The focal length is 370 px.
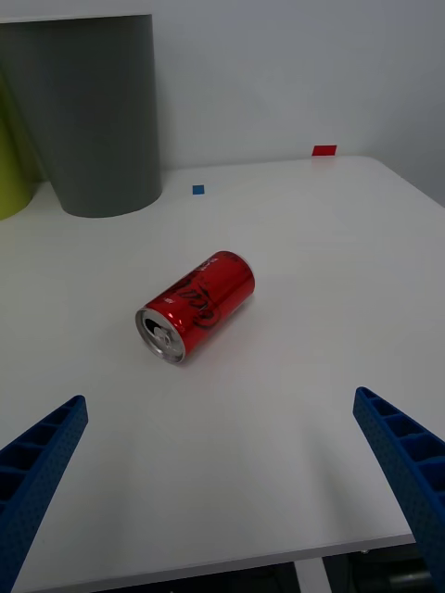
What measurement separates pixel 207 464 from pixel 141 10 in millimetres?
605

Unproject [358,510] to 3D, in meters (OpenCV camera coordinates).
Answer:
(0.079, 0.121, 0.205)

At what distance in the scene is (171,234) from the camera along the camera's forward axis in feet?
1.537

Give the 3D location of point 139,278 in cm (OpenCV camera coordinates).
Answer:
(-8.6, -2.3, 39.5)

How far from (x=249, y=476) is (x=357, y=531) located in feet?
0.213

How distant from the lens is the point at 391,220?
475 millimetres

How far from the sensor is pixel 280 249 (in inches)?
16.90

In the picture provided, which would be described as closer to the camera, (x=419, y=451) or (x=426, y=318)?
(x=419, y=451)

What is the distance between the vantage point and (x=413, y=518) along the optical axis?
94 mm

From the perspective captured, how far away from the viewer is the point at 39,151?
1.565 ft

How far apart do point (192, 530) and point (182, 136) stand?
23.62 inches

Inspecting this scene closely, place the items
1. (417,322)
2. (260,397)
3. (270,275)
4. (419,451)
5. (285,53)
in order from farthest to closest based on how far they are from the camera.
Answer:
(285,53)
(270,275)
(417,322)
(260,397)
(419,451)

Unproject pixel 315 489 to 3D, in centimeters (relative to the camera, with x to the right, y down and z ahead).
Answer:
(5.8, 11.4, 21.6)

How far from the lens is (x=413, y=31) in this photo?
22.38 inches

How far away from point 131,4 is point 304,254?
1.451 feet

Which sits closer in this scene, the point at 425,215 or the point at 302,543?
the point at 302,543

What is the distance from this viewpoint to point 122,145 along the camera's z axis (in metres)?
0.464

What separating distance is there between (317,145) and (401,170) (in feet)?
0.615

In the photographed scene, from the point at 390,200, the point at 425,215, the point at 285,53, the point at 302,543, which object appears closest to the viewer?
the point at 302,543

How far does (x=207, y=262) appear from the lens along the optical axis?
32.1 cm

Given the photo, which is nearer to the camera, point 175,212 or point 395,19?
point 175,212

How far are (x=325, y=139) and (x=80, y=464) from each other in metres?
0.651

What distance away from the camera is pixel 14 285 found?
1.289 feet
